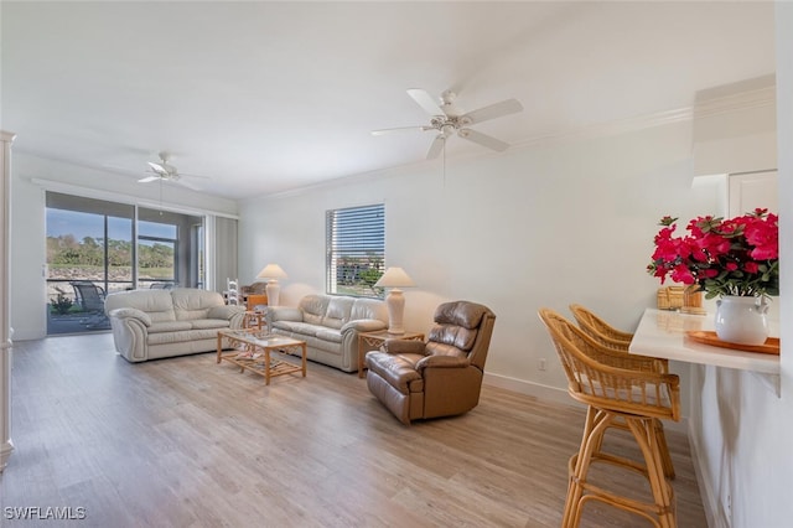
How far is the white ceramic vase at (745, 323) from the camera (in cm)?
122.8
